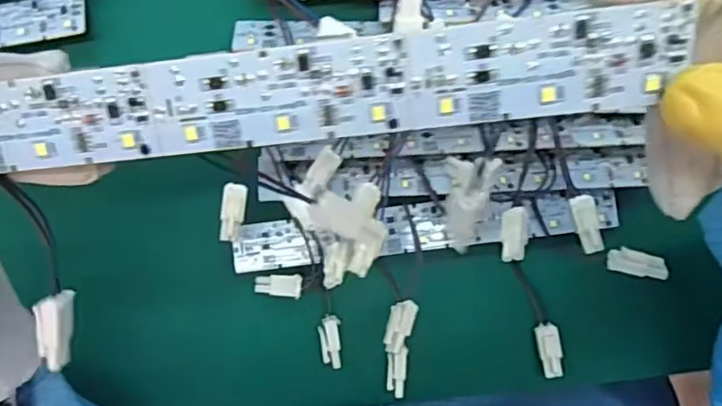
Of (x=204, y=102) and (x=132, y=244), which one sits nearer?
(x=204, y=102)

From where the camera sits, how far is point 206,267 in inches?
12.43

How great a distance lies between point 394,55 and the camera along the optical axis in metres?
0.153

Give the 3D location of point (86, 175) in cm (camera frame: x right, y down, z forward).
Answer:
(-8.1, -0.8, 18.0)

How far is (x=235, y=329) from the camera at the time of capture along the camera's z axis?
323 mm

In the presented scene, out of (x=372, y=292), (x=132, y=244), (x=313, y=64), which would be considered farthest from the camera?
(x=372, y=292)

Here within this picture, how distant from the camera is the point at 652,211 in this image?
324 mm

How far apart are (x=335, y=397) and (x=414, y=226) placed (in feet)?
0.326

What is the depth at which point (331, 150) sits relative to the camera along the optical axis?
29.5 cm

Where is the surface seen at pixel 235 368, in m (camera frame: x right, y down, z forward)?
(-0.066, 0.087, 0.322)

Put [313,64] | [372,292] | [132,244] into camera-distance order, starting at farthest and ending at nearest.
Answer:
1. [372,292]
2. [132,244]
3. [313,64]

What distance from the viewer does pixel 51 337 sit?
0.644 feet

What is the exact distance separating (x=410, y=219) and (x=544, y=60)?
0.173 meters

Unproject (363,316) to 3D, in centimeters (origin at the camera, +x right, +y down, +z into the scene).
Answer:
(0.1, 6.0, 33.2)

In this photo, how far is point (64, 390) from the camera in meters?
0.274

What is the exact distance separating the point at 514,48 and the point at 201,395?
0.801 ft

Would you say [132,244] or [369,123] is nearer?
[369,123]

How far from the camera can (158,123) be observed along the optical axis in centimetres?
15.7

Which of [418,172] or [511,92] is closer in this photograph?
[511,92]

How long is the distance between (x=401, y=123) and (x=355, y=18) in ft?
0.565

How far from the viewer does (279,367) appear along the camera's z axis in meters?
0.327

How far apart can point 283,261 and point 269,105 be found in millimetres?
175

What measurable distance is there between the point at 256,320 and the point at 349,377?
57mm
